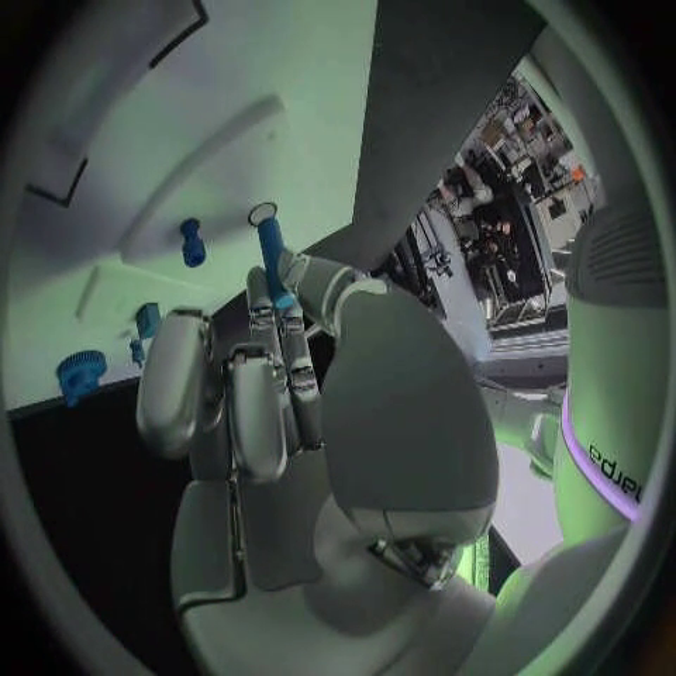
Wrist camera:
(1) Any blue peg in view? (Y/N)
Solution: Y
(2) What distance is the spot at (292, 149) from the camera at? Use cm. A rough figure will do. Digits only.
Solution: 9
